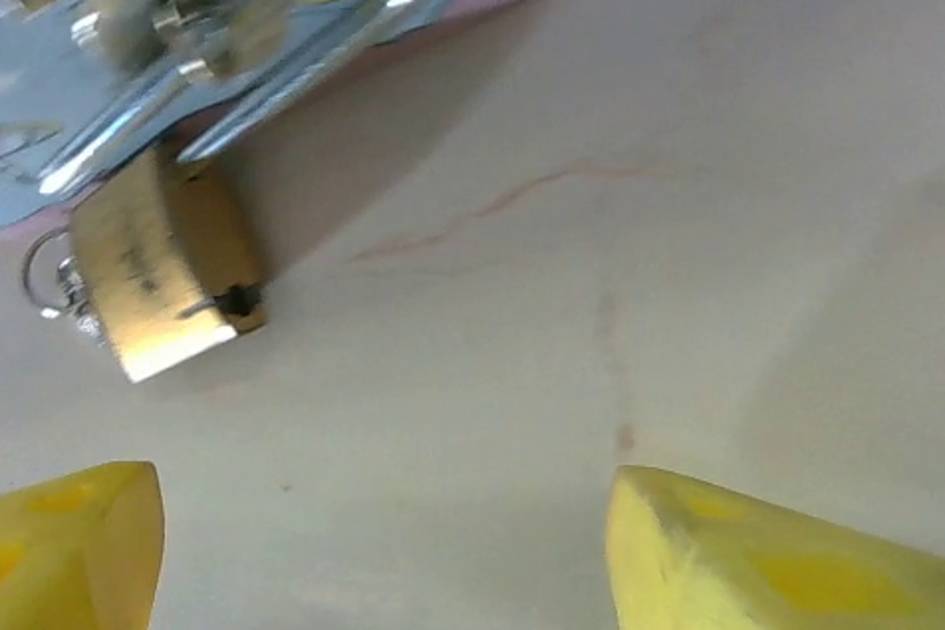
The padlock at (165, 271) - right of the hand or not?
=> Nope
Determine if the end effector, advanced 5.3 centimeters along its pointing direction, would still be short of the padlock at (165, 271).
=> Nope
